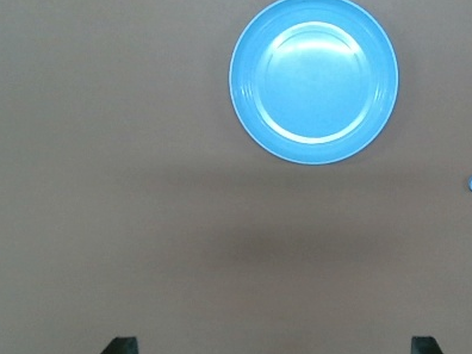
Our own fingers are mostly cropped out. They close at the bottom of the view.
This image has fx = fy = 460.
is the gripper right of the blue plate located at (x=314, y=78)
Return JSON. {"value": false}
